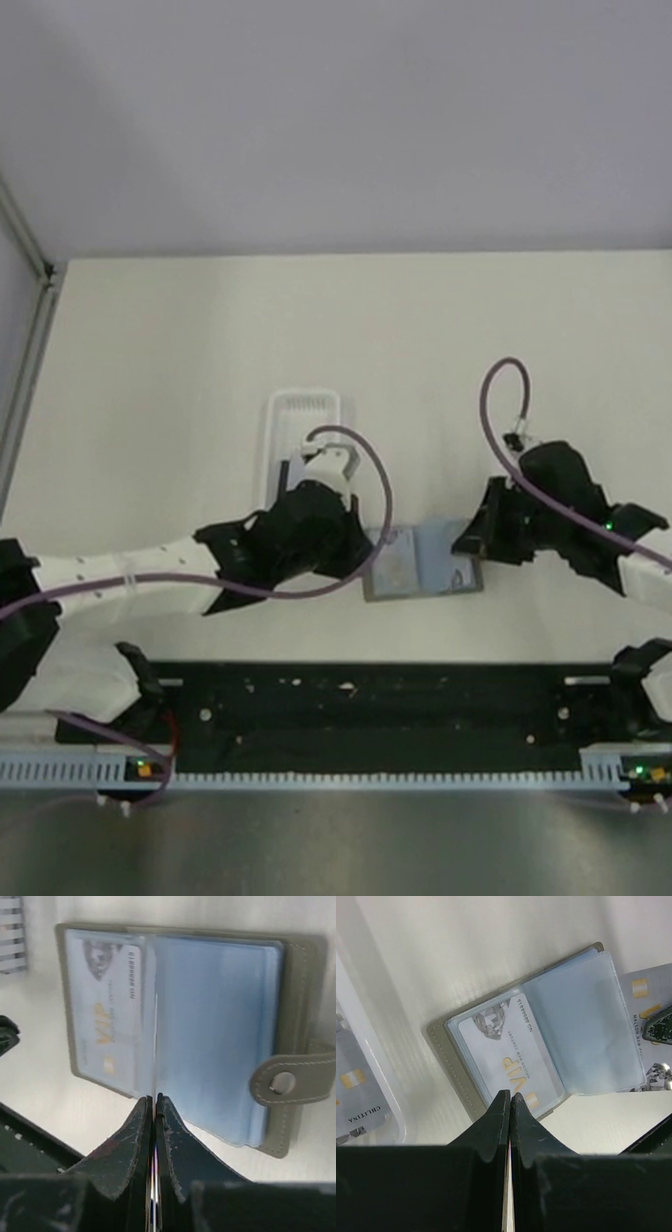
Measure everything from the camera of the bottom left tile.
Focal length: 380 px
Say the depth of the snap strap @ (291, 1080). Measure in mm.
I'd estimate 150 mm.

I want to know how far point (199, 983) is from the camera. Measure in mm.
About 175 mm from the camera.

how far is point (303, 1174) from point (215, 1115) in real life
Measure in mm.
53 mm

At what distance from the camera does point (283, 1033) appear in mm?
About 162 mm.

what's the real distance point (199, 983) to the snap strap @ (291, 1080)
Measure in mm.
Roughly 61 mm in a straight line.

Taking point (318, 1092) as the closer one, how much farther is point (303, 1174) in mm?
31 mm more distance.

the camera and point (96, 1165) more than 100 mm apart? Yes or no?
no

Find the depth of point (137, 1083). Measure in mm.
Depth: 224 mm.

